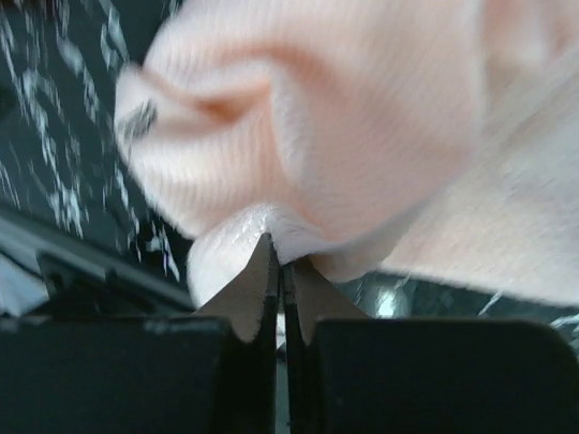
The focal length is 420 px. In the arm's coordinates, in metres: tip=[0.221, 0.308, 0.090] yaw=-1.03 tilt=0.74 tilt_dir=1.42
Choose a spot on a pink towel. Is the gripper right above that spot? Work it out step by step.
Pink towel: pixel (392, 100)
Spot straight below the gripper: (321, 215)
Error right in the picture ≈ 0.012 m
Error up in the picture ≈ 0.042 m
Picture right, in the arm's axes = (cos(yaw), sin(yaw)) = (cos(-1.03), sin(-1.03)) = (0.515, -0.857)
Picture up, in the arm's axes = (-sin(yaw), cos(yaw)) = (0.857, 0.515)
Move = error right × picture right + error up × picture up = 0.012 × (0.515, -0.857) + 0.042 × (0.857, 0.515) = (0.042, 0.011) m
Target = tip + move = (0.221, 0.308) + (0.042, 0.011) = (0.263, 0.319) m
Length of the move = √(0.042² + 0.011²) = 0.043 m
Lined up (within 0.02 m)? 0.043 ≥ 0.02, so no
